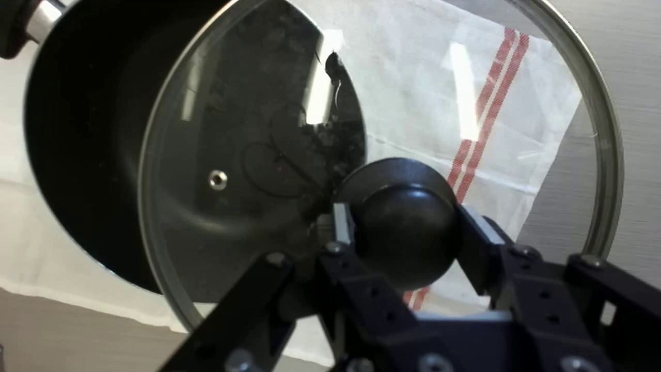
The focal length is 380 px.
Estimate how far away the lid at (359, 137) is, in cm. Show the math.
True size ≈ 24.0 cm
Endpoints: (140, 176), (607, 95)
Size in pixels = √((607 − 140)² + (176 − 95)²) = 474 px
Depth = focal length × true size ÷ size in pixels = 380 × 24.0 ÷ 474 = 19.2 cm
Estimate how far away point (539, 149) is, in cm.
37.4
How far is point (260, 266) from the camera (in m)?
0.113
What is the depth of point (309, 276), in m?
0.119
